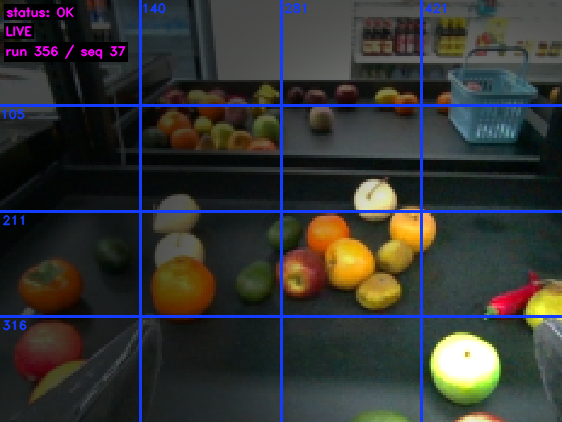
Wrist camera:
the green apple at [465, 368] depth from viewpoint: 542 millimeters.
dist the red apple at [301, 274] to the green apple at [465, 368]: 280 millimeters.
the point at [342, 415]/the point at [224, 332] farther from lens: The point at [224, 332].
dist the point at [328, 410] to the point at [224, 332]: 206 millimeters.
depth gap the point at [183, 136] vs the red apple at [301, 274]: 586 millimeters.
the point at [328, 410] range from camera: 563 millimeters.
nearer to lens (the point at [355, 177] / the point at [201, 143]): The point at [355, 177].
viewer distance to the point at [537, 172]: 1042 millimeters.
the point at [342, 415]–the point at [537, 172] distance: 791 millimeters.
